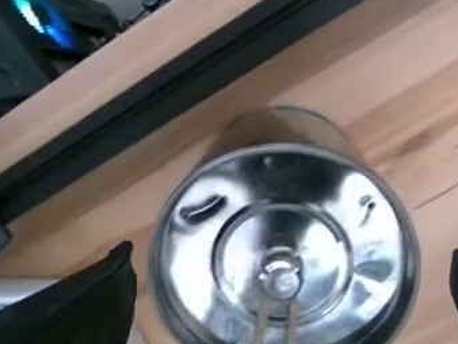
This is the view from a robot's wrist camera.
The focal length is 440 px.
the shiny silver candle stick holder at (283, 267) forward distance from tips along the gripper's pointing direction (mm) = 6
